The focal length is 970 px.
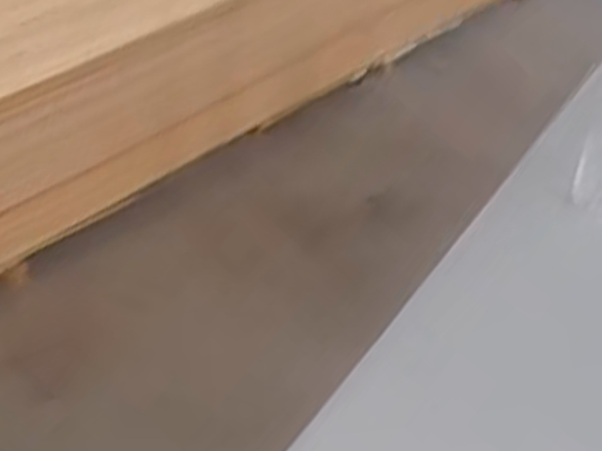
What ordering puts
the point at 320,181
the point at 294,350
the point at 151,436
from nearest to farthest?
the point at 151,436
the point at 294,350
the point at 320,181

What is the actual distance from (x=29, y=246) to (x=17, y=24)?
495mm

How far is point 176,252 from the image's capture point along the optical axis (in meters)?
2.076

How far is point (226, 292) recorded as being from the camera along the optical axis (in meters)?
2.045

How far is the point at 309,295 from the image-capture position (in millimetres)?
2077

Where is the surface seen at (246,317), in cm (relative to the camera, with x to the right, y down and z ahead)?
(-11.4, 19.1, 202.5)

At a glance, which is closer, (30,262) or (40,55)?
(40,55)

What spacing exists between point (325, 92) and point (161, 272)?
823mm

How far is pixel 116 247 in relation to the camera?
2.082m

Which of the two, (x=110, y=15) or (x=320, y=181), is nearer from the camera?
(x=110, y=15)

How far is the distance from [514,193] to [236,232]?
91.4 cm

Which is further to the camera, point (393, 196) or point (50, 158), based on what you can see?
point (393, 196)

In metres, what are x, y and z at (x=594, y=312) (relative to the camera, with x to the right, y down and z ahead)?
(0.344, 0.102, 1.159)

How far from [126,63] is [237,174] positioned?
36.9 cm

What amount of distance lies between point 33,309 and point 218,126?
0.643 metres

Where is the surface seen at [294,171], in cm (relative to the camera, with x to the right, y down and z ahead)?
(-1.6, -12.8, 230.6)

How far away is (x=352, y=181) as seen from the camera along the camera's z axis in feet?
7.688

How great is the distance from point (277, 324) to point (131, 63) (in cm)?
63.4

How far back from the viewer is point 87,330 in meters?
1.935

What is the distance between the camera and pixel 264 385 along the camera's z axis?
1.963 metres

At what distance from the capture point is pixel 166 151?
2.215m

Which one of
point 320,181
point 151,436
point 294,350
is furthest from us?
point 320,181

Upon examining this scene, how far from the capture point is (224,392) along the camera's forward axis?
1.938 meters
